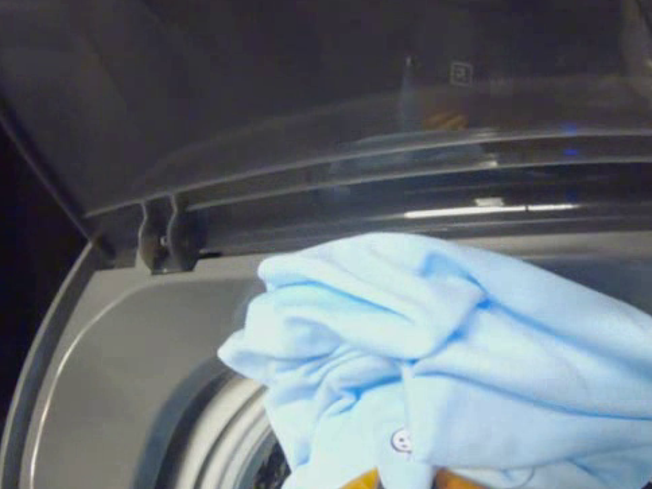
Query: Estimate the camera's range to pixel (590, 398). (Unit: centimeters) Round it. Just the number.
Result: 10
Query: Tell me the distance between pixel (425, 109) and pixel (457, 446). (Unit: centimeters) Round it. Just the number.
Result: 12
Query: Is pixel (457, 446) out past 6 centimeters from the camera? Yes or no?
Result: Yes.
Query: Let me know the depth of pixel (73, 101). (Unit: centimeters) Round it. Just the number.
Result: 17
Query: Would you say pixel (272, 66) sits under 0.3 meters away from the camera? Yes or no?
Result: Yes.
